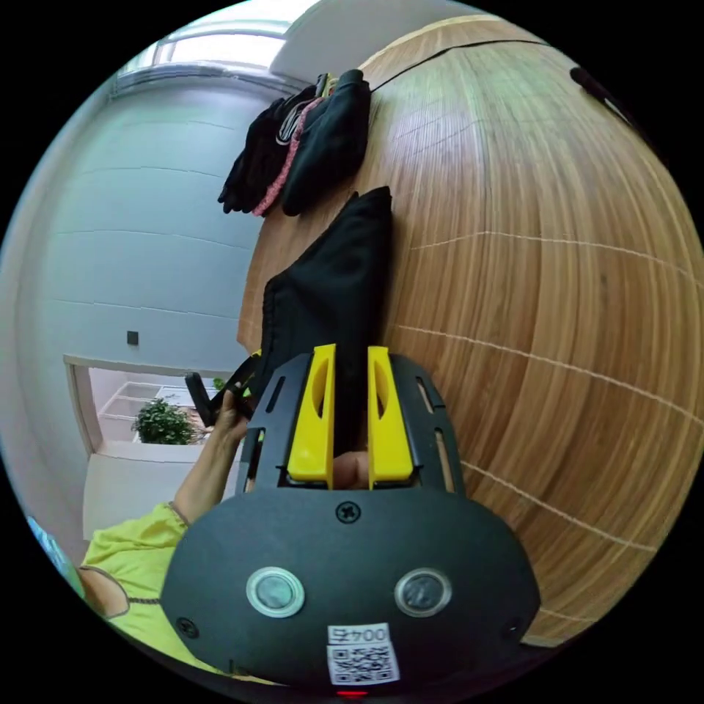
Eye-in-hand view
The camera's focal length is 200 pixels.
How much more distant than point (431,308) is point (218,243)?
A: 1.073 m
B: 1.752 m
A: 1.073 m
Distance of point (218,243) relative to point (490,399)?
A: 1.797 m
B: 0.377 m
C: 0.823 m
A: 1.797 m
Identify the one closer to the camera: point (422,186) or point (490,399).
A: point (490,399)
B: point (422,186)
A: point (490,399)
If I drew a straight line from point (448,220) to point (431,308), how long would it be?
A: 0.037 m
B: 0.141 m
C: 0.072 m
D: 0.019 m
C: 0.072 m
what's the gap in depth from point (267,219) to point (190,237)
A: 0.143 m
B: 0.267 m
B: 0.267 m
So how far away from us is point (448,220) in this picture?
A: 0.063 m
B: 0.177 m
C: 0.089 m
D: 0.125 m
D: 0.125 m
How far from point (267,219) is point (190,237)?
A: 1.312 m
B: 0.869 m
B: 0.869 m
